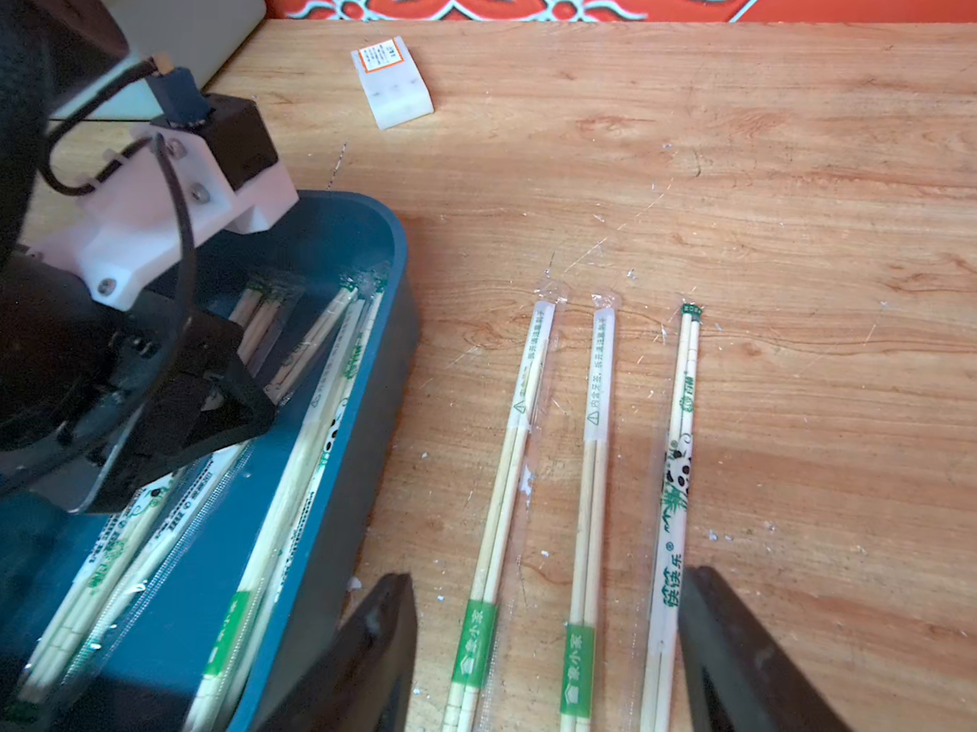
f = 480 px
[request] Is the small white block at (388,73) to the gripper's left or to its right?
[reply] Left, that's it.
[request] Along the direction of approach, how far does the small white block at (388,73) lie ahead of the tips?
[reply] It's 38.9 centimetres.
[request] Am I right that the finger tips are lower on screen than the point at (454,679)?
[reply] No.
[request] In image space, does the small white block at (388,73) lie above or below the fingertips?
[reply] The small white block at (388,73) appears above the fingertips in the picture.
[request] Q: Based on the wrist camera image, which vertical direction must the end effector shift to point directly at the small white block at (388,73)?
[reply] Looks like up.
